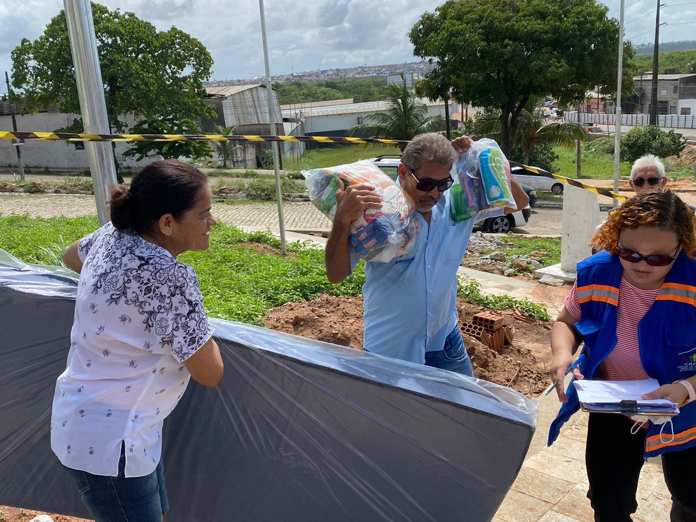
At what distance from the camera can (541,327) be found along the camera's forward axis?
595cm

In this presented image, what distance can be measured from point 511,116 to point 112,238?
69.8ft

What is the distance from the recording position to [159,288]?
1.48 m

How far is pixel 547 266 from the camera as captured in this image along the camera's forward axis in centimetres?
866

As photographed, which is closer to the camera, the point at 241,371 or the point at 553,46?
the point at 241,371

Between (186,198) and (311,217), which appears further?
(311,217)

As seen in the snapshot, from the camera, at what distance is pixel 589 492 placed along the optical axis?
217 centimetres

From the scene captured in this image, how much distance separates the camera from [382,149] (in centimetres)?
2828

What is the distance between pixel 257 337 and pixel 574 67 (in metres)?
19.8

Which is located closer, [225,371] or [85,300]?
[85,300]

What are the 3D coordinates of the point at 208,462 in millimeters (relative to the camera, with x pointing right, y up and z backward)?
(-465, -672, -2060)

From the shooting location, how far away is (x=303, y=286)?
627 cm

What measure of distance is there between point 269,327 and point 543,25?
1744cm

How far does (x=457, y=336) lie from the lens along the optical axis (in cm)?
253

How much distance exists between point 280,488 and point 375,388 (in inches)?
19.6

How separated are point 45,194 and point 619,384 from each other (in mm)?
19652

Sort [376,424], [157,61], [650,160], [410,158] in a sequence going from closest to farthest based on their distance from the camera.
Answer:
[376,424]
[410,158]
[650,160]
[157,61]

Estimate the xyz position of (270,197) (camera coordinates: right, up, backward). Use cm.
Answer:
(-240, 199, -1930)

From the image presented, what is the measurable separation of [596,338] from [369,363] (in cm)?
77

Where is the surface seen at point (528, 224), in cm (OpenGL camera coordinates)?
(438, 89, -1537)

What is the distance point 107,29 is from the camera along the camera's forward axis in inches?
876

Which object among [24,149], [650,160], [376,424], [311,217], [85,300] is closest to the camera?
[85,300]

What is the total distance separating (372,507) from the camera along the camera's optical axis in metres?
2.03
